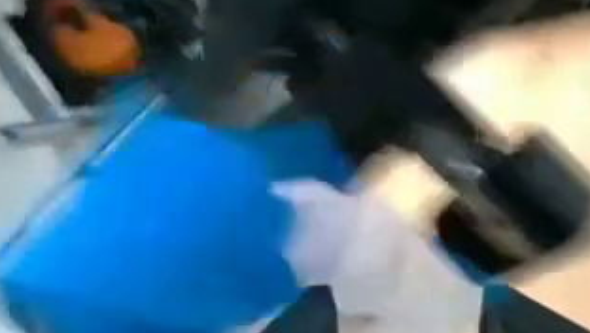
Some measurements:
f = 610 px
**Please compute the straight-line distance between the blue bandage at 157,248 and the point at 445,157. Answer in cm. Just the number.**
8.4

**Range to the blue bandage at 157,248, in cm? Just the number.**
14.8

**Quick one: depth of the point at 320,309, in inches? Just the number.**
3.6

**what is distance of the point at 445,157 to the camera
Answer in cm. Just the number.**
17.6

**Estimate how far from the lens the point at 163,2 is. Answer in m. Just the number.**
0.802

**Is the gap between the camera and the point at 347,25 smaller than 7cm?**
No

